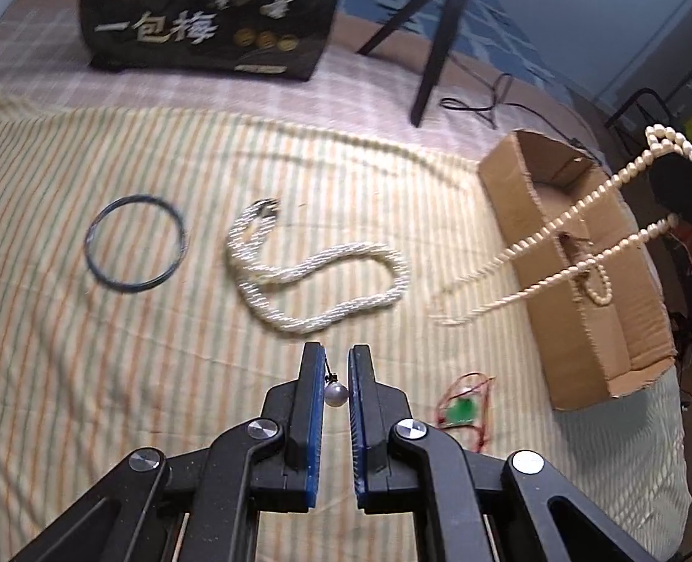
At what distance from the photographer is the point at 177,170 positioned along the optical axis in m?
0.247

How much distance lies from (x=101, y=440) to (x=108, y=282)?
9.5 cm

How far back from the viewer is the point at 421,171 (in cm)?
33.1

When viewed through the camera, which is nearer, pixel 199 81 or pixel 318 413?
pixel 318 413

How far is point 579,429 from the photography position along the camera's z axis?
277mm

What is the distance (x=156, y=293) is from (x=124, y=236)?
1.85 inches

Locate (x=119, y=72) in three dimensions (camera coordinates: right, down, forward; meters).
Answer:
(-0.210, -0.191, 0.268)

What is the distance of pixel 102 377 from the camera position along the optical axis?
179 mm

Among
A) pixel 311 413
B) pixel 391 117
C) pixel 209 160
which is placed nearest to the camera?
pixel 311 413

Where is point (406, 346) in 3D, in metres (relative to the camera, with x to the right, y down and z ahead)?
(0.041, 0.045, 0.253)

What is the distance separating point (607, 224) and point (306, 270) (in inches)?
14.13

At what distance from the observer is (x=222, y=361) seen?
0.210 meters

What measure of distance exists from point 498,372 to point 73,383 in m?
0.289

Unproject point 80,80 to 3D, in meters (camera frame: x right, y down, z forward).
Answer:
(-0.242, -0.180, 0.249)

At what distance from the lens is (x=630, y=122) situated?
175.3 centimetres

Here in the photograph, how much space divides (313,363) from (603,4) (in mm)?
2127

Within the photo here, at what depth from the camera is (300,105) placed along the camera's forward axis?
12.73 inches

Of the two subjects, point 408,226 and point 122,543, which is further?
point 408,226

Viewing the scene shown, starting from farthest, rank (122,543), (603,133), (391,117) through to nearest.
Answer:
1. (603,133)
2. (391,117)
3. (122,543)

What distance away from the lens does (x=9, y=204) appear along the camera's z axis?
0.185 meters

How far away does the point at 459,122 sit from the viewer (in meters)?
0.402

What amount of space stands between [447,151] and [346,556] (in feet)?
1.191

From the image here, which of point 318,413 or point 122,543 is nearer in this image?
point 122,543
